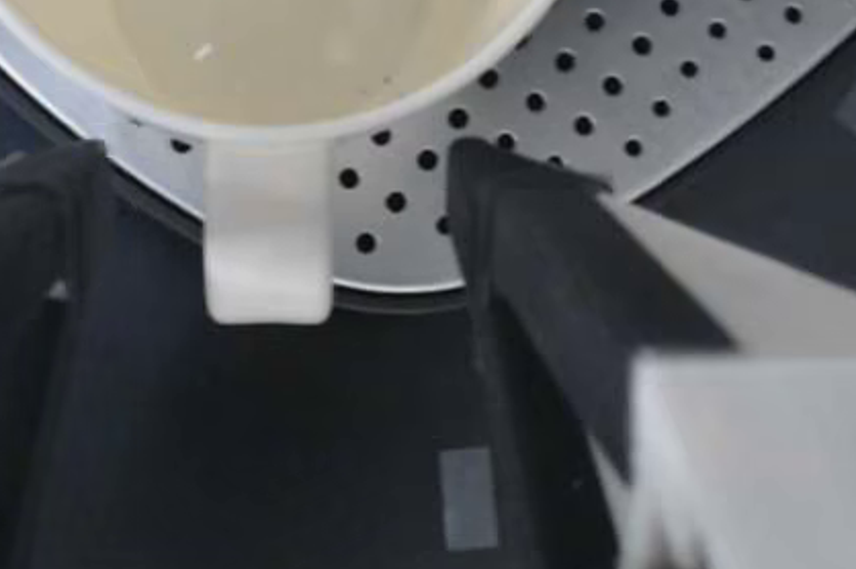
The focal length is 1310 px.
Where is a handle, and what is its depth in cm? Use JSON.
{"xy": [269, 250], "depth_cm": 15.0}
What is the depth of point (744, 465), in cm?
6.0
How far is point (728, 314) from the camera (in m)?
0.07
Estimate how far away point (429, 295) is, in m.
0.22
